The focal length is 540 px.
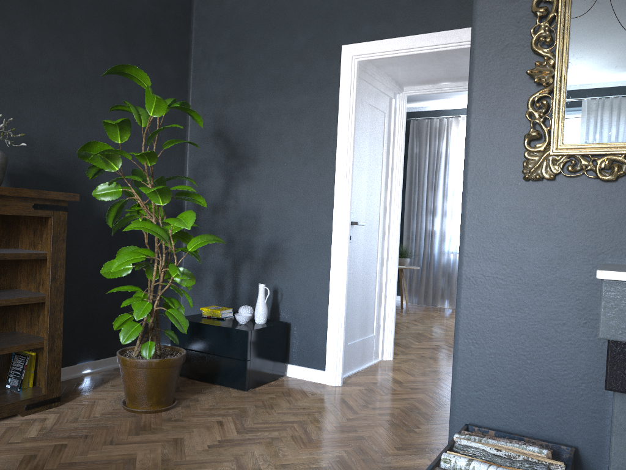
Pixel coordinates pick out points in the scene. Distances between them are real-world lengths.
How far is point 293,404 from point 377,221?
1.67 metres

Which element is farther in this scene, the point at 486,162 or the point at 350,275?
the point at 350,275

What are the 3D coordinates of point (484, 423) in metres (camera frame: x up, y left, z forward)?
(-0.69, -0.66, 2.08)

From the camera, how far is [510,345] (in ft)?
6.68

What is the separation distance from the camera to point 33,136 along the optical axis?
3.21 meters

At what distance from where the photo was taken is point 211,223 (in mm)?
4216

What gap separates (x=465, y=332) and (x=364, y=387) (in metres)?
1.67

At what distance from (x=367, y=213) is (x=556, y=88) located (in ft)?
7.32

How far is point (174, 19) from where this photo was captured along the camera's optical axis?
4.14 m

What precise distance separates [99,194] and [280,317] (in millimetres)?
1486

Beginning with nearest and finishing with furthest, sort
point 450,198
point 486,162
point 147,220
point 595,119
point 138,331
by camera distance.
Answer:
point 595,119 < point 486,162 < point 138,331 < point 147,220 < point 450,198

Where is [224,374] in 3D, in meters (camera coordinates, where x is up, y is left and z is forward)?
(-0.84, 0.57, 3.48)

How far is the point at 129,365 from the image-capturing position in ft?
9.48

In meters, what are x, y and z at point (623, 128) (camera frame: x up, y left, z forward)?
(0.39, -1.05, 1.84)

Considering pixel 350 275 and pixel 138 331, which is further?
pixel 350 275

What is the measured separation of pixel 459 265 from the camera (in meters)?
2.13

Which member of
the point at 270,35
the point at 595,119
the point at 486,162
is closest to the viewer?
the point at 595,119

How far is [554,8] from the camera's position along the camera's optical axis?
1.93 metres

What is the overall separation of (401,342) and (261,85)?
2.74 meters

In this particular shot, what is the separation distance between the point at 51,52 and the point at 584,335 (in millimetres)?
3240

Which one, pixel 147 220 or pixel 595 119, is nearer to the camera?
pixel 595 119

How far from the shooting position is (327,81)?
3712mm

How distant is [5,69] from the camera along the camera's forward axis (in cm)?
304
